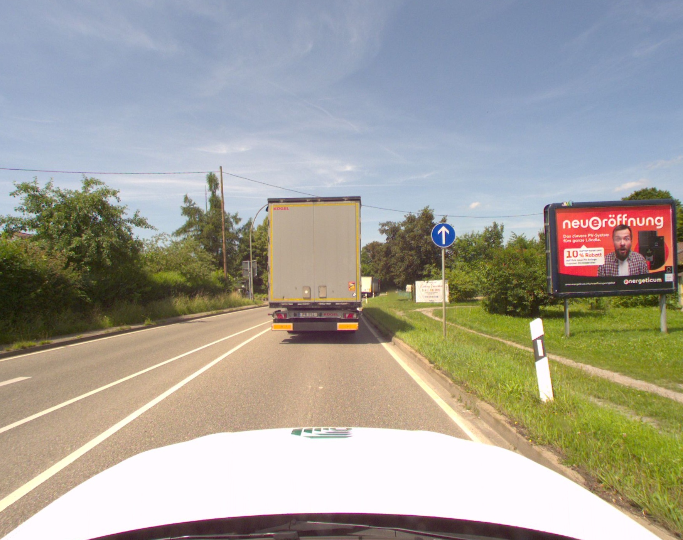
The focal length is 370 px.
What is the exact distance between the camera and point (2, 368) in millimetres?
6996

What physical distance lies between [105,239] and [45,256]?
259 cm

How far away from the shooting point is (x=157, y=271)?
2363 centimetres

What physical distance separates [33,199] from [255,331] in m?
11.0

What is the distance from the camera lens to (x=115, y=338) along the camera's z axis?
442 inches

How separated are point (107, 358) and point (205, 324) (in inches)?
320

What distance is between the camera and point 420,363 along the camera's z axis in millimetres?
7340

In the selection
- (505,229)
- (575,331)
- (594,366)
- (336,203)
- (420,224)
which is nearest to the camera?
(594,366)

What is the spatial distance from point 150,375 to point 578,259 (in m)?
12.1

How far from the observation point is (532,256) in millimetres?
17996

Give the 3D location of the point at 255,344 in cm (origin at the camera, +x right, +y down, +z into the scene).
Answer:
(-241, 203, 1004)

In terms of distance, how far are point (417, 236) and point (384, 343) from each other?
2492cm

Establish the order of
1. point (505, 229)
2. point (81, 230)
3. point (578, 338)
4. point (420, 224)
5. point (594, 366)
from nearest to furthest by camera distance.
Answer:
point (594, 366) → point (578, 338) → point (81, 230) → point (420, 224) → point (505, 229)

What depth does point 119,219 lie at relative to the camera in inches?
612

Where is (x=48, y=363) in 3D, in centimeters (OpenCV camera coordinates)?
(-620, 196, 740)

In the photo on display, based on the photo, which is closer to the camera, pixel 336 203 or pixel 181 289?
pixel 336 203

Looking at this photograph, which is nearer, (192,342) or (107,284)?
(192,342)

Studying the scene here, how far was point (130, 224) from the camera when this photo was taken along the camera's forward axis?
15.8 metres

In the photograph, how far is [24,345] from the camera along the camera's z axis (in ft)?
28.6

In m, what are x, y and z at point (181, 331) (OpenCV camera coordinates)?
(-5.99, 2.24, 13.43)

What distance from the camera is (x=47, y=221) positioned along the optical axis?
1432 centimetres

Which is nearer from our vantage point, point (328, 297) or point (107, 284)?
point (328, 297)

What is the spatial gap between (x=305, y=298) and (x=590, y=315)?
1418 cm
